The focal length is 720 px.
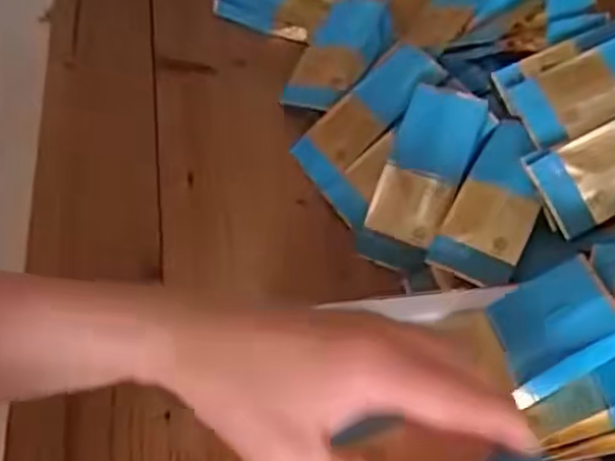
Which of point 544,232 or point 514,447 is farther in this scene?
point 544,232

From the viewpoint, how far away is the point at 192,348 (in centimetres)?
26.8

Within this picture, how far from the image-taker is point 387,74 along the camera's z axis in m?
0.544

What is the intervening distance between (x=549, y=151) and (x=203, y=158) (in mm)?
247

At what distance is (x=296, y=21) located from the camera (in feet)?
2.240

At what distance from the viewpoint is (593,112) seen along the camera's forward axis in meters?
0.460

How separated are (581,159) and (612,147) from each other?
0.021 meters

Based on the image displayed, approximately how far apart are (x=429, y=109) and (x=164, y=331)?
0.289 metres

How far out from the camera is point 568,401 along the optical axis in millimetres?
355

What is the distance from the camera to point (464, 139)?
0.489 m

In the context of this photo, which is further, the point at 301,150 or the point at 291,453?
the point at 301,150

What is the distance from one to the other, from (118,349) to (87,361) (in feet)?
0.066

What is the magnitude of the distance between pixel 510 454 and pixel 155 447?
20.4 centimetres

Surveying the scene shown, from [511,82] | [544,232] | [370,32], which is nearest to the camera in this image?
[544,232]

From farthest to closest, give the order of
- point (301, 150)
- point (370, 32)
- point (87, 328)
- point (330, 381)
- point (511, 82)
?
point (370, 32), point (301, 150), point (511, 82), point (87, 328), point (330, 381)

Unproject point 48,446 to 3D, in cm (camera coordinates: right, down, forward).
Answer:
(-13.0, 11.1, 38.4)

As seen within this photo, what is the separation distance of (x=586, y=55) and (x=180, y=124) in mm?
293

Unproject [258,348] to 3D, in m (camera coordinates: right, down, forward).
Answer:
(-0.017, 0.042, 0.261)

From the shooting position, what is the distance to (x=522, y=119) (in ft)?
1.596

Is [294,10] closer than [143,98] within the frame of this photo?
No

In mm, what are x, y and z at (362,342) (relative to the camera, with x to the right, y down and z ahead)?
(20, 41, 260)

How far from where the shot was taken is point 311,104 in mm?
591

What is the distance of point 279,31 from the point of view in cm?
67.7
